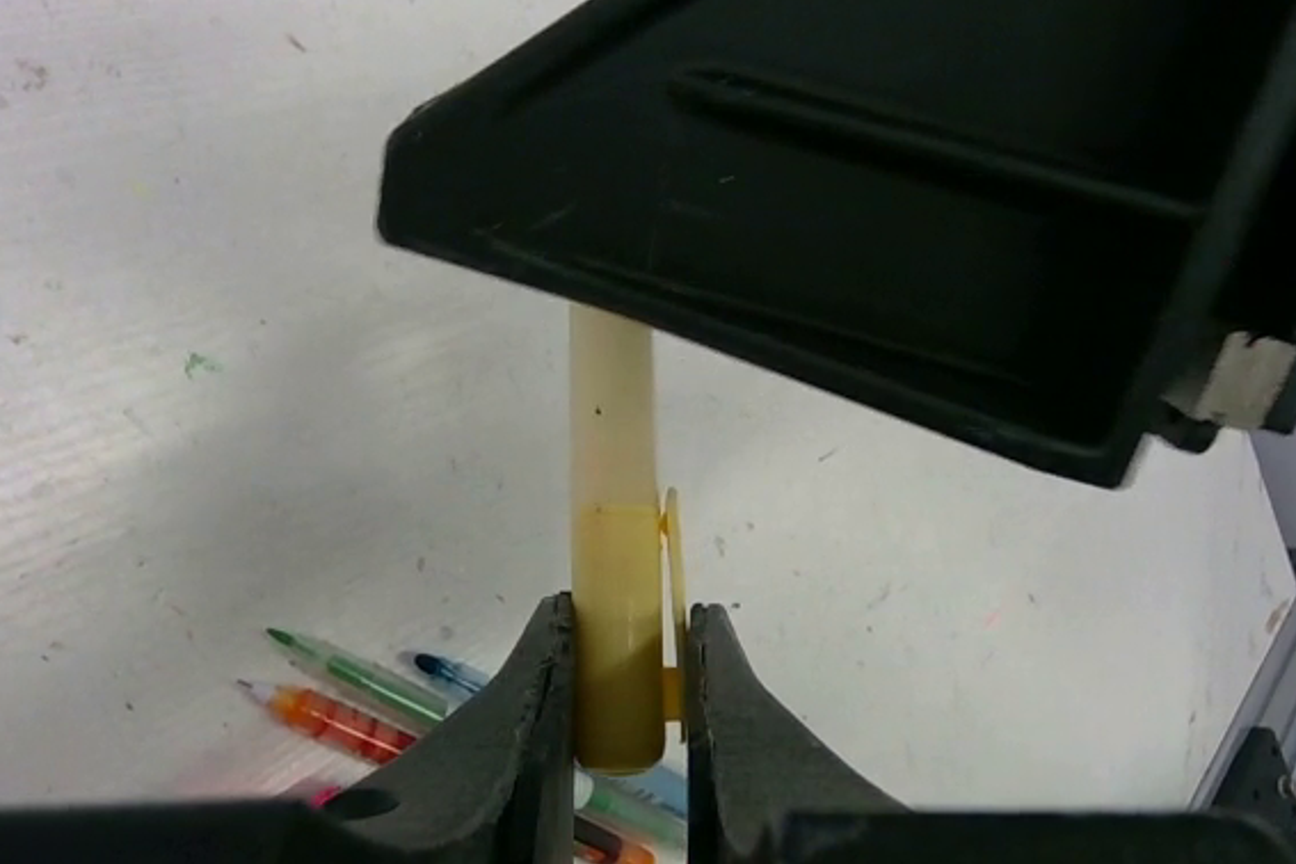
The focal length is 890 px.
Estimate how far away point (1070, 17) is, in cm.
8.1
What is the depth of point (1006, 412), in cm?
8.9
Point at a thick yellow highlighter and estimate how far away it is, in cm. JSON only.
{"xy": [611, 350], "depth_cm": 14.6}
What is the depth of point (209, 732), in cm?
19.2
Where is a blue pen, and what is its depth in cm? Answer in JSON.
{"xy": [449, 670], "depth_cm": 22.3}
